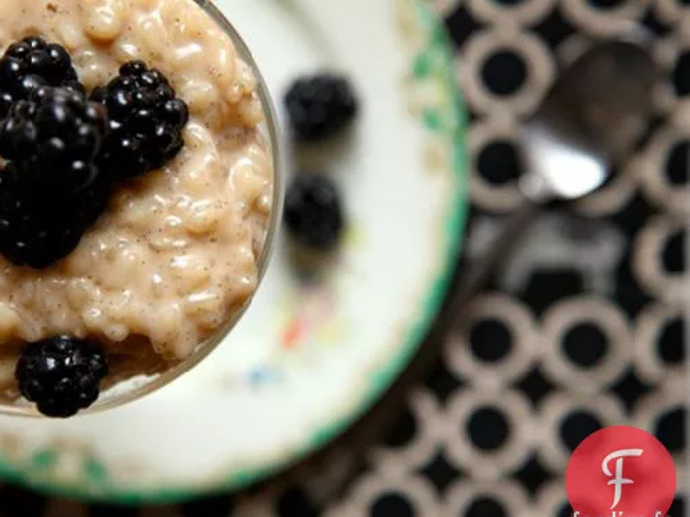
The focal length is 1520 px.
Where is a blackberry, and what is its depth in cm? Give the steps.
Position in the image: (141, 120)
Opposite edges: (140, 61), (141, 174)
Apparent size = sqrt((141 - 140)**2 + (174 - 61)**2) = 113 px
Physical size ~ 2.4 cm
Depth = focal length * physical size / apparent size = 1520 * 2.4 / 113 = 32.3 cm
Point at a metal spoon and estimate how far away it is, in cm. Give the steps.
Position in the image: (553, 176)
Opposite edges: (317, 499), (645, 39)
Apparent size = sqrt((645 - 317)**2 + (499 - 39)**2) = 565 px
Physical size ~ 15.6 cm
Depth = focal length * physical size / apparent size = 1520 * 15.6 / 565 = 42.0 cm
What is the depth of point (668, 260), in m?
0.426
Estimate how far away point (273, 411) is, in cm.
41.2
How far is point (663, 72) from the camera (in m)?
0.421
